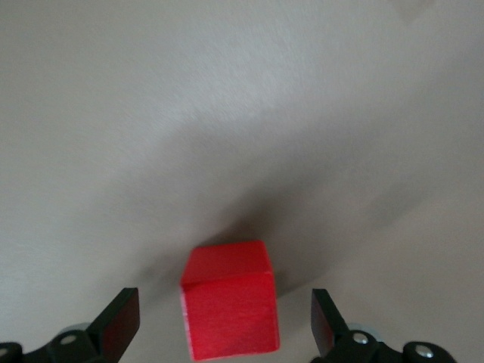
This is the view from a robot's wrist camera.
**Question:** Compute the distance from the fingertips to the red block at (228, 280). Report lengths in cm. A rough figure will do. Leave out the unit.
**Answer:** 2

